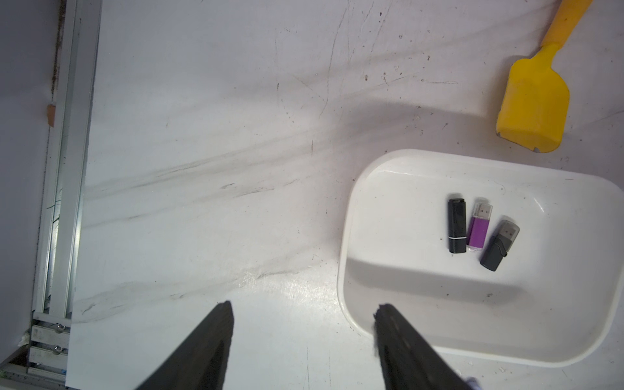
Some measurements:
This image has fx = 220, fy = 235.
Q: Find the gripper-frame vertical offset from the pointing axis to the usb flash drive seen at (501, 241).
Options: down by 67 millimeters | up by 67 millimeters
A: down by 67 millimeters
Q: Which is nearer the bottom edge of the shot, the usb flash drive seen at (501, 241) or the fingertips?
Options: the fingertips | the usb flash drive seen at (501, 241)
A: the fingertips
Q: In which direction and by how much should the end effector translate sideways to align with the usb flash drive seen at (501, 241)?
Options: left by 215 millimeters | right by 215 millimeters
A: right by 215 millimeters
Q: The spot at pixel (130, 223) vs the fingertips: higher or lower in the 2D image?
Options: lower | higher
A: higher
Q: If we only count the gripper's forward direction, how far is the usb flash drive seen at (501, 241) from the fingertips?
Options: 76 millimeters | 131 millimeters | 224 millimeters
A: 131 millimeters
